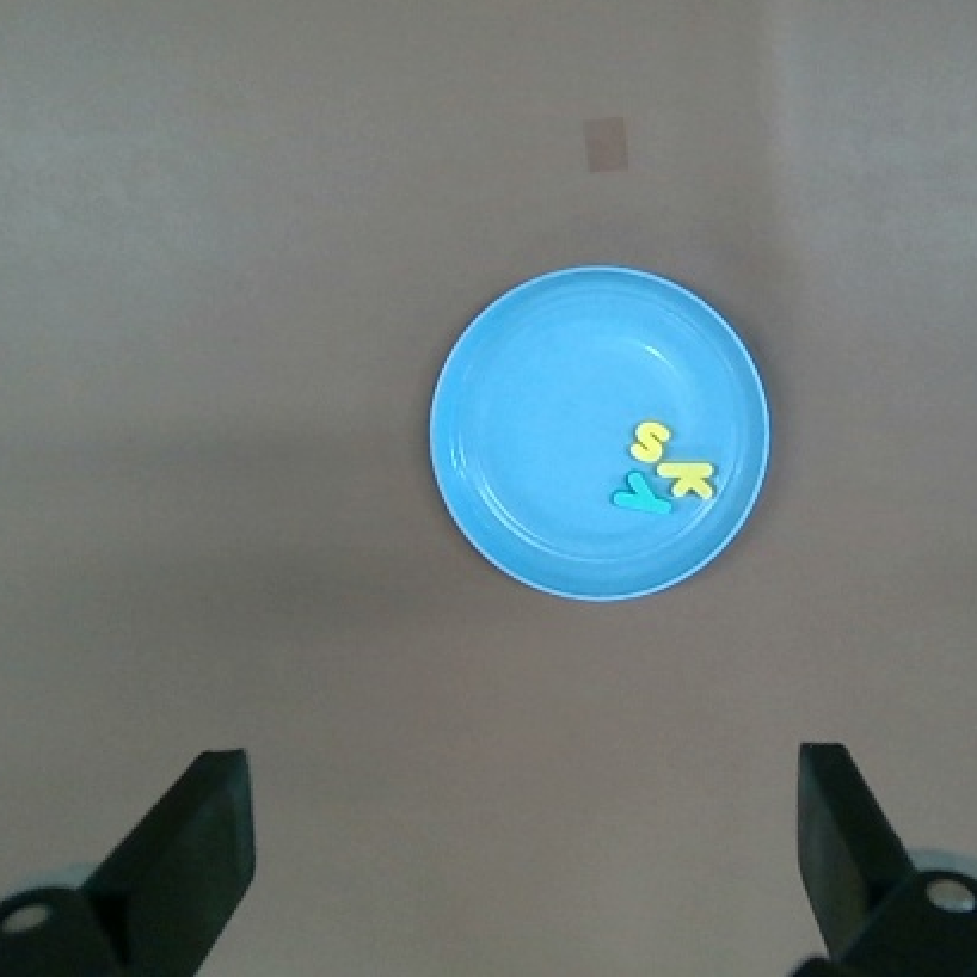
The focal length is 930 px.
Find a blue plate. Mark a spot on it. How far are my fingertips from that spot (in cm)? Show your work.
Where the fingertips would meet: at (529, 764), depth: about 16.4 cm
Blue plate: at (576, 500), depth: about 56.2 cm
Forward = object depth - fingertip depth = 56.2 - 16.4 = 39.8 cm
Right of the fingertips: about 0.4 cm
Down from the fingertips: about -1.0 cm
Total distance = sqrt(forward^2 + right^2 + down^2) = sqrt(39.8^2 + 0.4^2 + (-1.0)^2) = 39.8 cm
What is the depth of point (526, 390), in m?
0.554
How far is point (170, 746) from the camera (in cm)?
59.9
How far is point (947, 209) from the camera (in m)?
0.537
